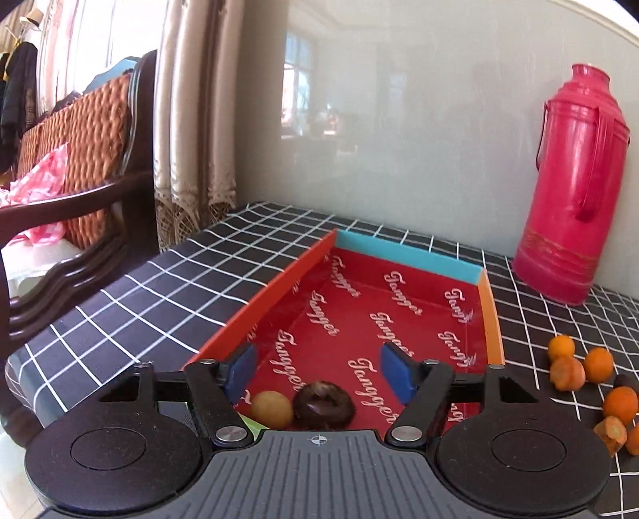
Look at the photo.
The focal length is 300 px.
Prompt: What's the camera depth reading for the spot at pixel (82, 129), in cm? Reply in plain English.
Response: The camera sees the spot at pixel (82, 129) at a depth of 59.0 cm.

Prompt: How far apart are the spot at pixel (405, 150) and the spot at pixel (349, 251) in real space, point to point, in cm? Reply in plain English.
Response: The vector from the spot at pixel (405, 150) to the spot at pixel (349, 251) has a length of 27.7 cm.

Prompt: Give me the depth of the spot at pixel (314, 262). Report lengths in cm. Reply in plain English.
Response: The range from the camera to the spot at pixel (314, 262) is 27.7 cm.

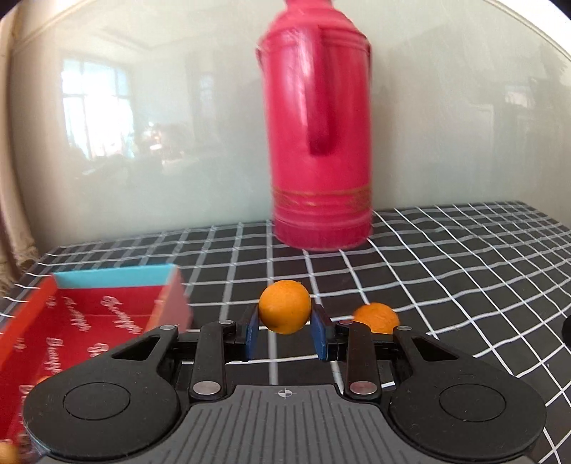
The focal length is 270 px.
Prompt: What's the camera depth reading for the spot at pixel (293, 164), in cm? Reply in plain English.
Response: The camera sees the spot at pixel (293, 164) at a depth of 30.6 cm.

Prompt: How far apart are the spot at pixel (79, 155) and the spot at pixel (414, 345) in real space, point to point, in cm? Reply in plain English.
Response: The vector from the spot at pixel (79, 155) to the spot at pixel (414, 345) has a length of 57.7 cm.

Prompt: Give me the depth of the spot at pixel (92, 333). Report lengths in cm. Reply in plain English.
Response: The range from the camera to the spot at pixel (92, 333) is 20.8 cm.

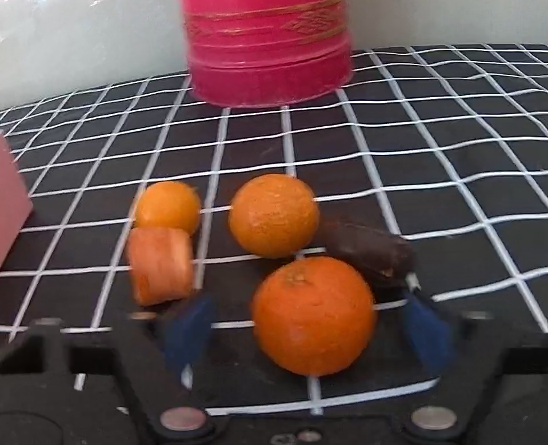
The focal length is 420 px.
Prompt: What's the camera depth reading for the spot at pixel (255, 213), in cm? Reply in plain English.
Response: The camera sees the spot at pixel (255, 213) at a depth of 17.5 cm.

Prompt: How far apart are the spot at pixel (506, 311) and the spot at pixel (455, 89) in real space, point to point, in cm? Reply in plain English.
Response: The vector from the spot at pixel (506, 311) to the spot at pixel (455, 89) has a length of 22.8 cm.

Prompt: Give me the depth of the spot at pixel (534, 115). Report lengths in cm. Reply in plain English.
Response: The range from the camera to the spot at pixel (534, 115) is 26.9 cm.

